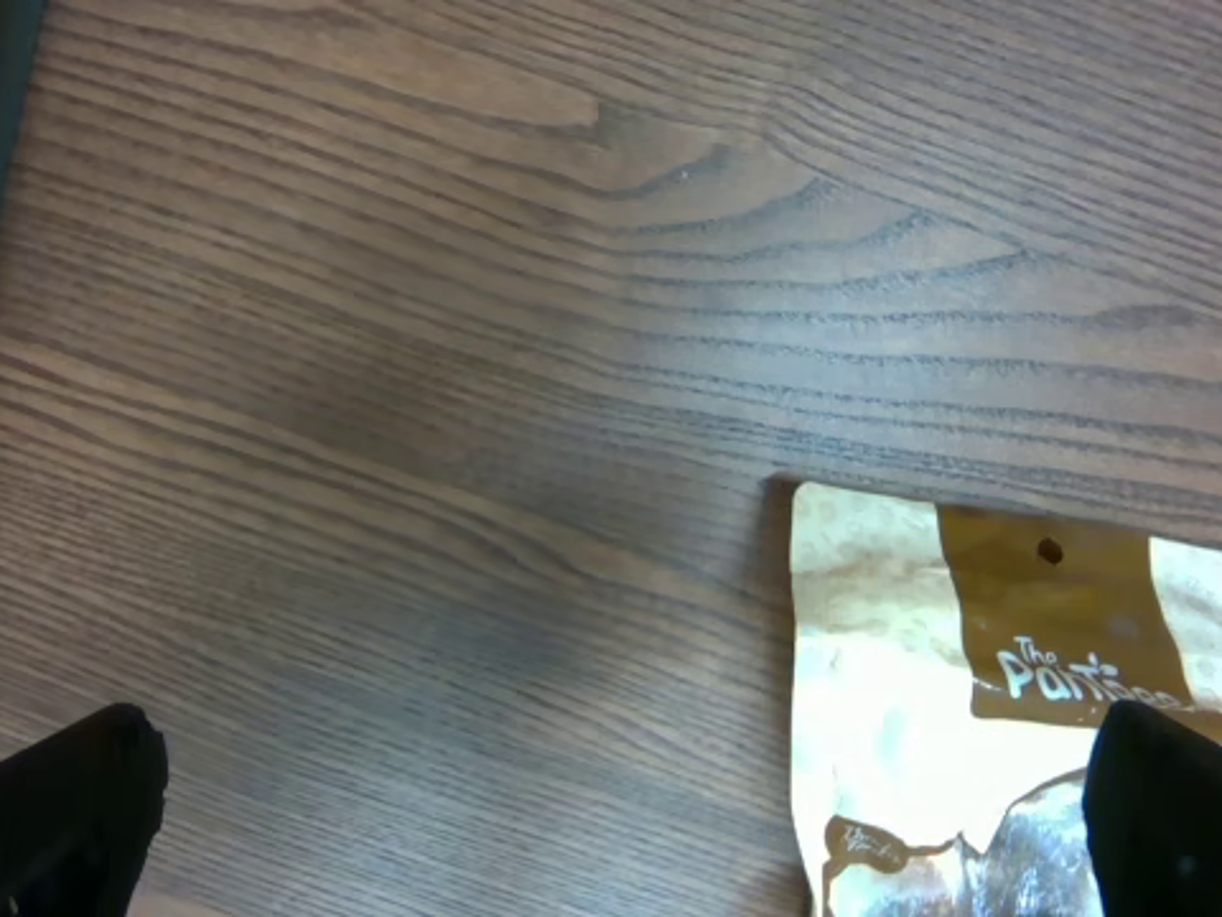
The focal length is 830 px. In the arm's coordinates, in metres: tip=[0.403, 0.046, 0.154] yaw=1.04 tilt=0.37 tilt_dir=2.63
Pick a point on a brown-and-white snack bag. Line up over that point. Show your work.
Brown-and-white snack bag: at (991, 620)
Spot straight below the gripper: (604, 523)
Gap right in the picture ≈ 0.114 m
Gap up in the picture ≈ -0.026 m
Picture right, in the arm's axes = (cos(yaw), sin(yaw)) = (cos(1.04), sin(1.04)) = (0.506, 0.862)
Picture up, in the arm's axes = (-sin(yaw), cos(yaw)) = (-0.862, 0.506)
Move = gap right × picture right + gap up × picture up = 0.114 × (0.506, 0.862) + (-0.026) × (-0.862, 0.506) = (0.080, 0.085) m
New position = tip + move = (0.403, 0.046) + (0.080, 0.085) = (0.483, 0.131) m
Length of the move = √(0.080² + 0.085²) = 0.117 m
Already lined up (within 0.02 m)? 0.117 ≥ 0.02, so no
